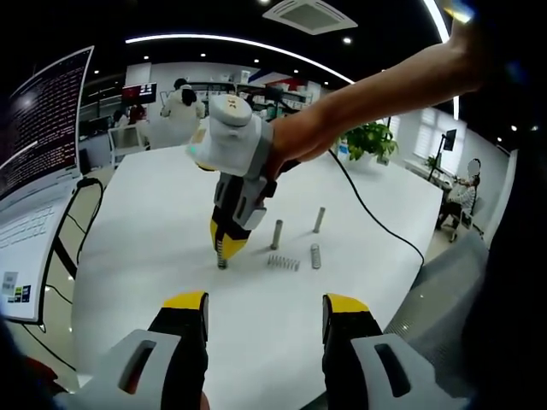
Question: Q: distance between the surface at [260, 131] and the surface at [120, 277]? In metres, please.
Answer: 0.299

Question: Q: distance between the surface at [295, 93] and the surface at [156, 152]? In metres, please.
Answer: 6.208

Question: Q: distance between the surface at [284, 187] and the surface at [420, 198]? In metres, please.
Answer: 0.815

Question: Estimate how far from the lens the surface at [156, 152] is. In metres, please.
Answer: 0.811

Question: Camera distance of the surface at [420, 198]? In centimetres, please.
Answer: 74.1

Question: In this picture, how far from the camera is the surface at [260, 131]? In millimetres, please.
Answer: 160

